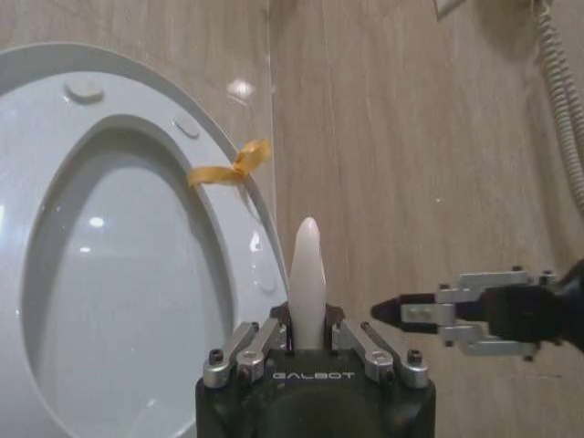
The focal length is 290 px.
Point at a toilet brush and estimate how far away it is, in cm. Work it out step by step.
Pixel: (307, 278)
Edge pixels: (289, 283), (326, 283)
Apparent span = 326 - 289 = 37 px
Actual span ≈ 2.2 cm
Distance = focal length * actual span / apparent span = 290 * 2.2 / 37 = 17.2 cm
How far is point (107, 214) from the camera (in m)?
0.363
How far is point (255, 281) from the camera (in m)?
0.392
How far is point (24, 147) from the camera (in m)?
0.290
